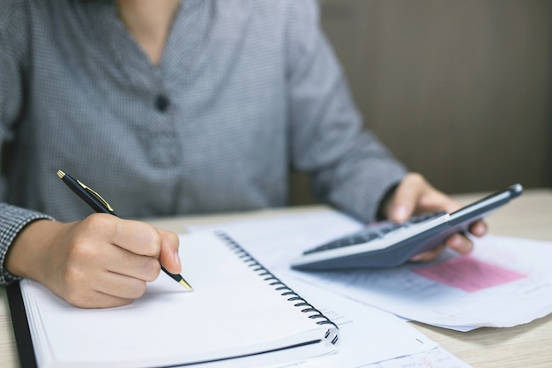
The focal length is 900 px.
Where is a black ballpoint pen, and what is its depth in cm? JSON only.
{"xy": [105, 209], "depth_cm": 65.4}
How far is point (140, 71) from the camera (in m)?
0.943
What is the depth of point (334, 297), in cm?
68.5
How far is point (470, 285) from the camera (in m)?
0.717
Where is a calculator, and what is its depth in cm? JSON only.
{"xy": [399, 236], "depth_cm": 69.2}
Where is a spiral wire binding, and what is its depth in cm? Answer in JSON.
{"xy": [279, 284], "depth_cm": 66.2}
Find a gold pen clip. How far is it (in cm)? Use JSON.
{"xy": [95, 194], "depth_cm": 65.3}
